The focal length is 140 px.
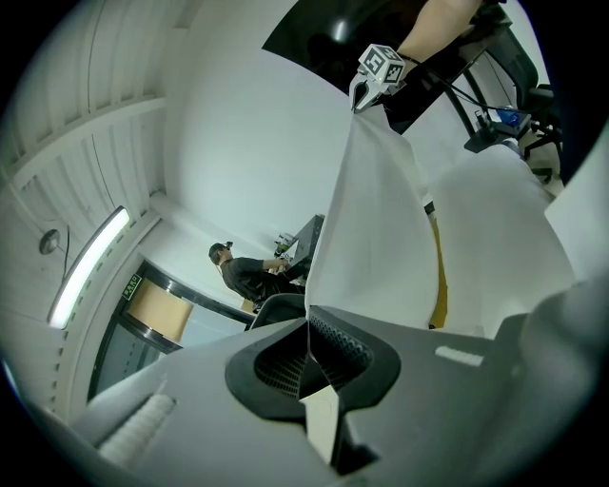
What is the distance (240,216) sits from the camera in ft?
5.228

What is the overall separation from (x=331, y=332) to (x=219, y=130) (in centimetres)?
149.8

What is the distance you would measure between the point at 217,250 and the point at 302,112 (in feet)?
4.573

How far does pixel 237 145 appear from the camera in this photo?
1.011 meters

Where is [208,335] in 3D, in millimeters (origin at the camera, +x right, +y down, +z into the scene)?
(-1389, 1351, 1573)

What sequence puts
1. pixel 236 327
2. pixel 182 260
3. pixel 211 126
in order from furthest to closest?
pixel 236 327, pixel 182 260, pixel 211 126

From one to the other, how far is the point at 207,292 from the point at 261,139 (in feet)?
6.251

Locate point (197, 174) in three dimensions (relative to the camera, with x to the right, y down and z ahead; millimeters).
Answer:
(-1177, -703, 1241)

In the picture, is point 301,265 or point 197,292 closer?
point 301,265

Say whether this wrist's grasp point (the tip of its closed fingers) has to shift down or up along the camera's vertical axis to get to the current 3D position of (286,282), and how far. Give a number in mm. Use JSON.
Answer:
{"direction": "down", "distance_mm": 367}

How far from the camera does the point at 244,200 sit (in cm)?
142.1

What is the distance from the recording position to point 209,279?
170.4 cm

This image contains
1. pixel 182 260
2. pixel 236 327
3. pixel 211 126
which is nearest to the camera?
pixel 211 126

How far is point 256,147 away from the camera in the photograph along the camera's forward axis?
3.350ft

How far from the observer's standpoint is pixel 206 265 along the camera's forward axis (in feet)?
5.729

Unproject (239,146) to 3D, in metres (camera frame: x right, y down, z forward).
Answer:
(-0.571, -0.792, 1.016)

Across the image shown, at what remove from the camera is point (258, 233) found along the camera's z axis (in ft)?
5.799

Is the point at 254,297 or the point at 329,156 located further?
the point at 254,297

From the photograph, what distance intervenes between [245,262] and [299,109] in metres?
1.297

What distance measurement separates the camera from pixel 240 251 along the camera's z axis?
182.7 cm

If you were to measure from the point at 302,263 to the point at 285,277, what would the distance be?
316 mm

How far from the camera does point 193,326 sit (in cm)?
150.7

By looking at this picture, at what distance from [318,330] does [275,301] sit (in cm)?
34.4

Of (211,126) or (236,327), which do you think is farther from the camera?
(236,327)

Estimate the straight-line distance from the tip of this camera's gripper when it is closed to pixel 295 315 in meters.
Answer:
0.351

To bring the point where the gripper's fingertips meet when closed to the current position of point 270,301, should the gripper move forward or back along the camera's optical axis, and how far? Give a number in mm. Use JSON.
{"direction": "forward", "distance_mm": 286}

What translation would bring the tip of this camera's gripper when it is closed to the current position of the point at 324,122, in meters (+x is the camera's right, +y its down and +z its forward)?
(0.108, -0.873, 0.720)
